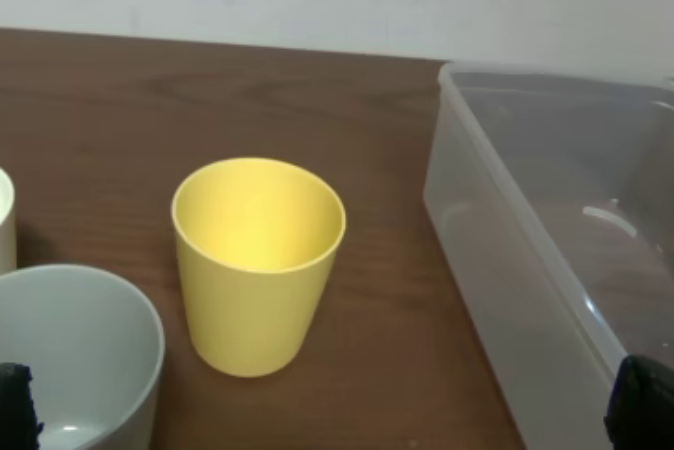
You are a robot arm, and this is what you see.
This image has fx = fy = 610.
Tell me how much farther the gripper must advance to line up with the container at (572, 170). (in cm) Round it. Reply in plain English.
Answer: Along the gripper's pointing direction, the container at (572, 170) lies ahead of the fingertips by 32 centimetres.
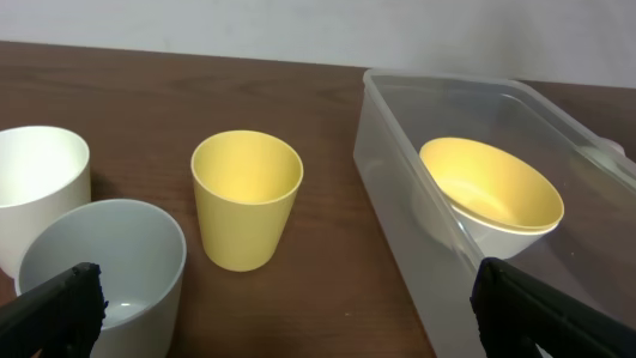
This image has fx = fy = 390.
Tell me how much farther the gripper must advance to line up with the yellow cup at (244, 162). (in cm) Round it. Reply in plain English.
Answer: Along the gripper's pointing direction, the yellow cup at (244, 162) lies ahead of the fingertips by 19 centimetres.
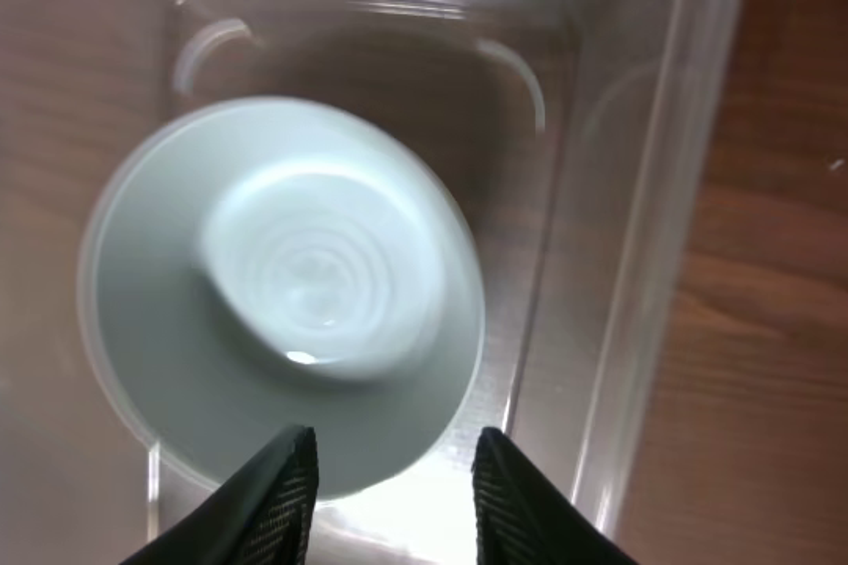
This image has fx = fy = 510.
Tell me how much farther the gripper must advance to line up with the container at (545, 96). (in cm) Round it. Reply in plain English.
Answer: Along the gripper's pointing direction, the container at (545, 96) lies ahead of the fingertips by 12 centimetres.
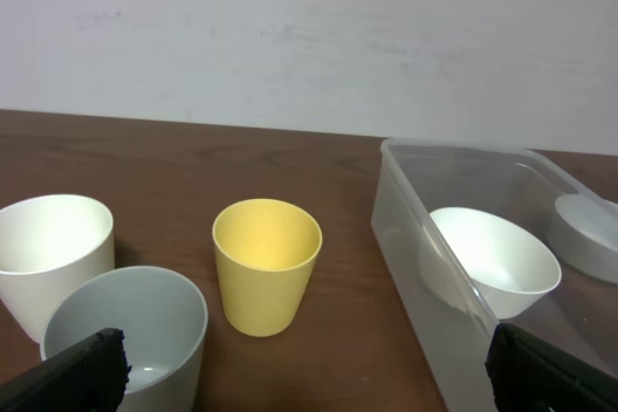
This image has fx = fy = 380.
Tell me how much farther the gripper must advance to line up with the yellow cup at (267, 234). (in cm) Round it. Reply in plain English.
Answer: Along the gripper's pointing direction, the yellow cup at (267, 234) lies ahead of the fingertips by 19 centimetres.
